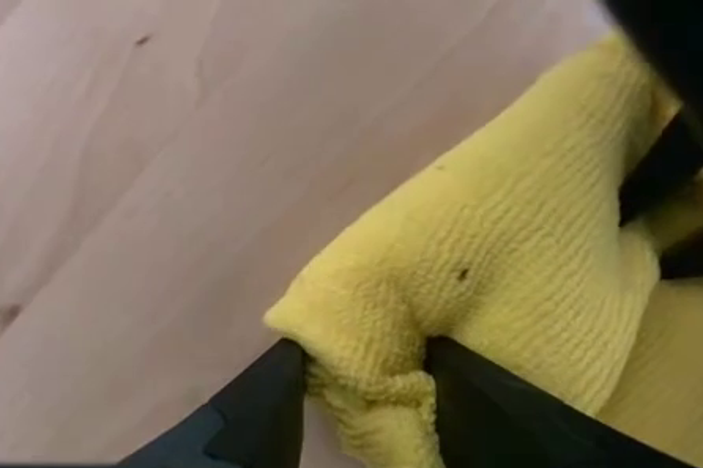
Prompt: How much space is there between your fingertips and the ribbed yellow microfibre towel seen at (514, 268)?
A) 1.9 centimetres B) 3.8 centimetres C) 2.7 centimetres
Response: B

